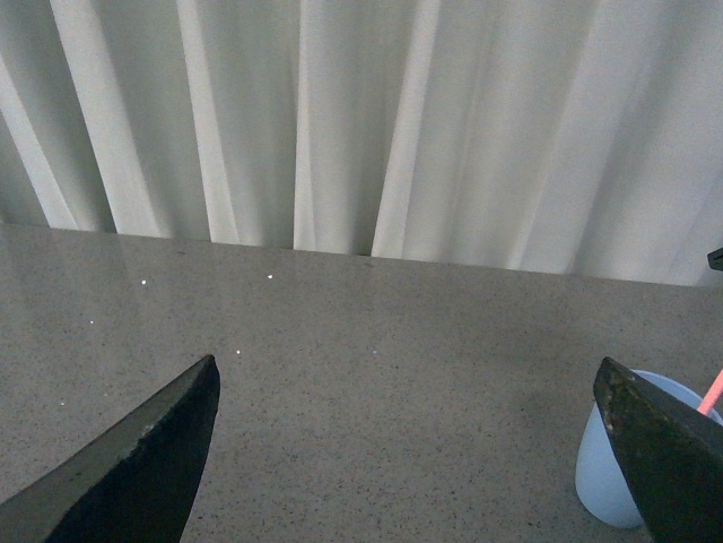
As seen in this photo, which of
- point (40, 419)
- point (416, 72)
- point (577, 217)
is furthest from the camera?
point (577, 217)

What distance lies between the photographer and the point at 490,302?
1.936ft

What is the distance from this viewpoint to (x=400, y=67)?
54.6cm

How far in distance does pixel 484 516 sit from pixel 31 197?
0.803 metres

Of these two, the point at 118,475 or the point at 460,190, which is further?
the point at 460,190

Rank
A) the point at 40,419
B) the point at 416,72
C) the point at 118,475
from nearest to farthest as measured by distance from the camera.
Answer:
1. the point at 118,475
2. the point at 40,419
3. the point at 416,72

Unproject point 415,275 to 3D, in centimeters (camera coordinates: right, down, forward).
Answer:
(7.7, -0.4, 64.0)

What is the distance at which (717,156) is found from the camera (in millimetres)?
529

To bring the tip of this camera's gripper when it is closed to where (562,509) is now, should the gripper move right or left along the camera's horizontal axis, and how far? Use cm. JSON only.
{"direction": "right", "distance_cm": 15.0}

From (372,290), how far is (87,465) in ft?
1.784

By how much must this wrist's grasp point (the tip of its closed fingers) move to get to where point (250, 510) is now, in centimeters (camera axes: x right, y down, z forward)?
(-9.4, 15.8, 24.4)

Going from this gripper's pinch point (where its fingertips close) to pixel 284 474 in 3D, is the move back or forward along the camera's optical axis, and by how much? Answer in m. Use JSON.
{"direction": "forward", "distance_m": 0.271}

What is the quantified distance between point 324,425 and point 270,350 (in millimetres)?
122

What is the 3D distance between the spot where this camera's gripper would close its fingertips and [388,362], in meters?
0.395

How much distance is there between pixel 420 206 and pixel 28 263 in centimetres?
56.8

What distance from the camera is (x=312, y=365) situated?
1.579 feet

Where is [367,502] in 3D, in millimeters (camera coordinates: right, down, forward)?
(6, 177, 354)

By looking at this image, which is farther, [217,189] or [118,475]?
[217,189]

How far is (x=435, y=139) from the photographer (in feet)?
1.845

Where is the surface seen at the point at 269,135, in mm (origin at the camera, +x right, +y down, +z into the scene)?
(-127, -198, 624)

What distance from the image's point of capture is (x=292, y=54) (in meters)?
0.560

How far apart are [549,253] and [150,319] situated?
541 millimetres

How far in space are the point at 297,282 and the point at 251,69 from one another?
0.915 feet

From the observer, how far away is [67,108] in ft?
2.098

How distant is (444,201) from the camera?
2.020ft

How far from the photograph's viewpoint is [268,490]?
1.182ft

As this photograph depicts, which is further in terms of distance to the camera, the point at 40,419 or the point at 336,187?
the point at 336,187
